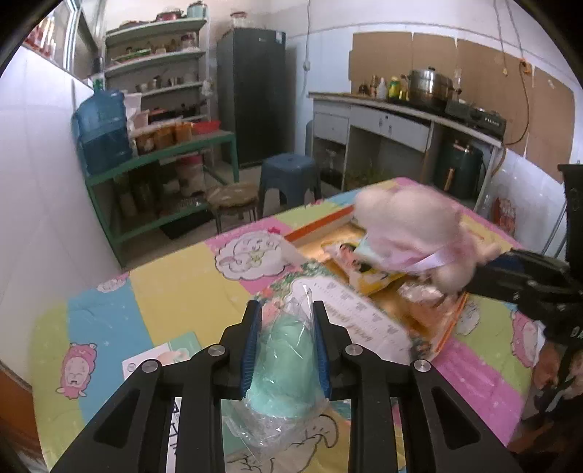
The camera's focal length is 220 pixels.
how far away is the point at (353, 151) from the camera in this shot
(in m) Estimated at 1.262 meters.
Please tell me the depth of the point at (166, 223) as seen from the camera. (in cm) Close to 131.8 centimeters.
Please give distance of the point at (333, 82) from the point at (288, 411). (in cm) My estimate is 224.4 centimeters.
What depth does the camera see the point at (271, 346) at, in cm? That's 10.7 centimeters.
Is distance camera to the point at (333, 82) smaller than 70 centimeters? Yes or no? no
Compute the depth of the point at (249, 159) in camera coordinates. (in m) Roughly 2.186 meters from the viewpoint.
